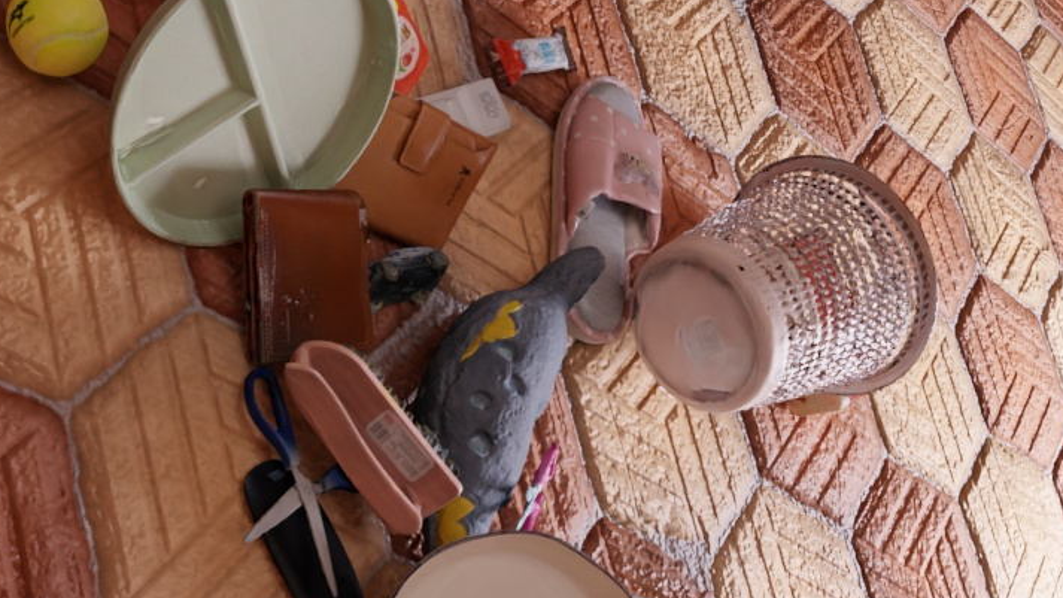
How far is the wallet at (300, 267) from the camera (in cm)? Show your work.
Opposite edges: (283, 189), (283, 363)
Real size ≈ 12.4 cm
Apparent size = 363 - 189 = 174 px
Focal length ≈ 1370 px
Depth = focal length * real size / apparent size = 1370 * 12.4 / 174 = 97.6 cm
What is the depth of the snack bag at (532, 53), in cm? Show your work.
Opposite edges: (493, 64), (568, 45)
Real size ≈ 7.1 cm
Apparent size = sqrt((568 - 493)^2 + (64 - 45)^2) = 77 px
Depth = focal length * real size / apparent size = 1370 * 7.1 / 77 = 126.3 cm
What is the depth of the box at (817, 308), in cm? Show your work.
Opposite edges: (826, 220), (826, 399)
Real size ≈ 17.4 cm
Apparent size = 399 - 220 = 179 px
Depth = focal length * real size / apparent size = 1370 * 17.4 / 179 = 133.2 cm
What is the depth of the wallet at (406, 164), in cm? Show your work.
Opposite edges: (450, 117), (380, 234)
Real size ≈ 10.5 cm
Apparent size = sqrt((450 - 380)^2 + (234 - 117)^2) = 136 px
Depth = focal length * real size / apparent size = 1370 * 10.5 / 136 = 105.8 cm
